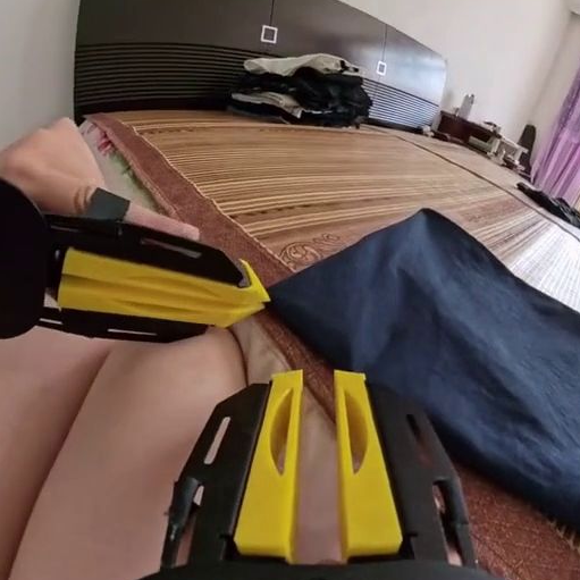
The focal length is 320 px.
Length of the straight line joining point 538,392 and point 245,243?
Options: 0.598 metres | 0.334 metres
0.334 metres
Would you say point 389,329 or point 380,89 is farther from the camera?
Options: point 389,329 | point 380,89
point 380,89
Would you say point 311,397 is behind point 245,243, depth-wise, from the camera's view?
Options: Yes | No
No
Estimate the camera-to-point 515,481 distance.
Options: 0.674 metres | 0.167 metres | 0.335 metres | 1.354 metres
0.167 metres
